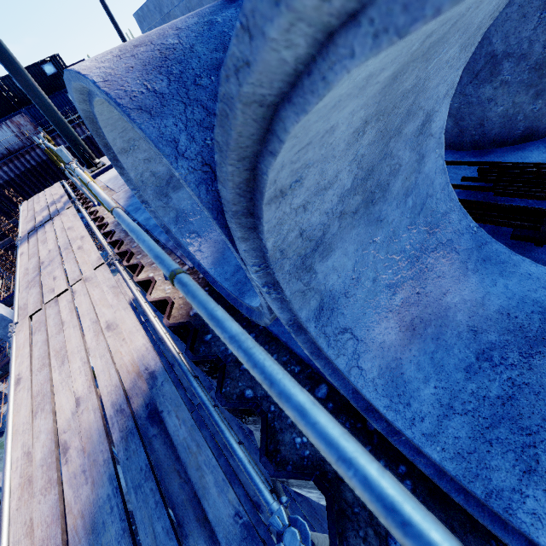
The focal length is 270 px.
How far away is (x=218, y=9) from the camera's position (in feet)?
4.03

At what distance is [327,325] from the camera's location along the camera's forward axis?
1.27 m

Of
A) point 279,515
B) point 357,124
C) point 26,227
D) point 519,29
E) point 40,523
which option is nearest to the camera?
point 357,124

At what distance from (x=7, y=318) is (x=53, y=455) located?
8815 millimetres

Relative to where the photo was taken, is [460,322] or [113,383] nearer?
[460,322]

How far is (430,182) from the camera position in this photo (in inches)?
59.1

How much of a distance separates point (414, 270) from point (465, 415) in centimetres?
70

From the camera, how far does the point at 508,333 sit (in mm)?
1351

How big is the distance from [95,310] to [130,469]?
204 centimetres

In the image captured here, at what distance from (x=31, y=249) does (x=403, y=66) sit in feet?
23.4

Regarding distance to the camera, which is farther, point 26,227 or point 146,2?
point 26,227

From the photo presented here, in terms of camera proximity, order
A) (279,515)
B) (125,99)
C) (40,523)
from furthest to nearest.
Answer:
(40,523) > (279,515) > (125,99)

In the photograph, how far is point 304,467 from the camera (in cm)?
141

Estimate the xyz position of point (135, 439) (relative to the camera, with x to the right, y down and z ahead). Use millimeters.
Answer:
(-969, 1174, 1921)

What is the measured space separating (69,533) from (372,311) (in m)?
2.22

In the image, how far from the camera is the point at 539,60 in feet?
6.77

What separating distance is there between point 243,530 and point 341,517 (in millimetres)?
515

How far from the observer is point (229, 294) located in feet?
7.59

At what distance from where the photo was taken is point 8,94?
25.9 m

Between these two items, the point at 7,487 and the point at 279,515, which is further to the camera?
the point at 7,487

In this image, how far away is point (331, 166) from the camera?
88cm

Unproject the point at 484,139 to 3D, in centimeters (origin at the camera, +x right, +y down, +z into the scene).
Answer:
(197, -125, 255)

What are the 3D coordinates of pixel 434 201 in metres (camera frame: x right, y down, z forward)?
(0.91, -0.40, 1.54)
